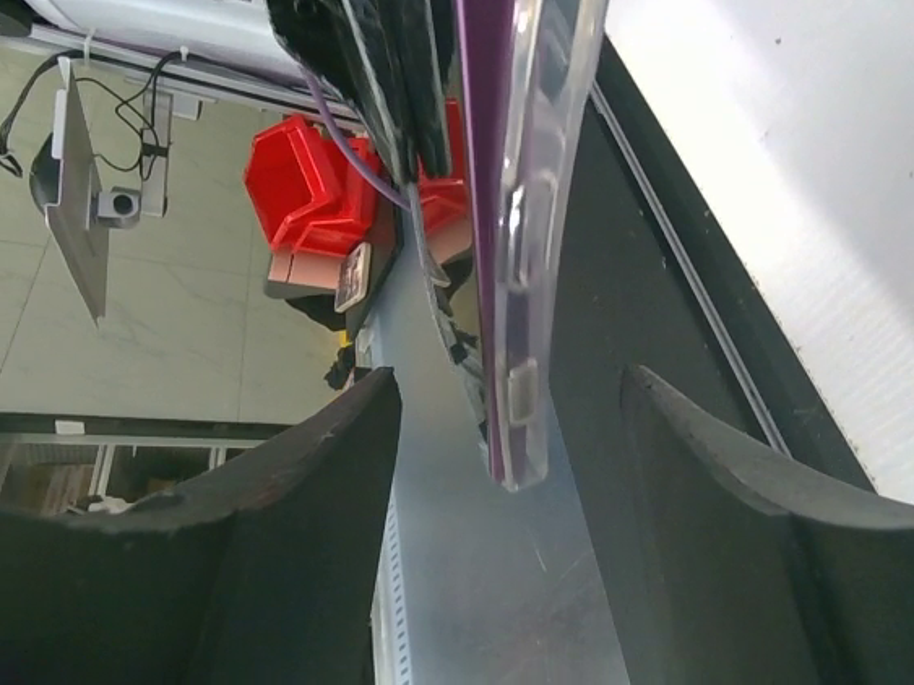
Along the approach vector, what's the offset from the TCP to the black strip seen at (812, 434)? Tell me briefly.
1.4in along the approach axis.
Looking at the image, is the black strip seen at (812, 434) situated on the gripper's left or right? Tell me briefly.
Right!
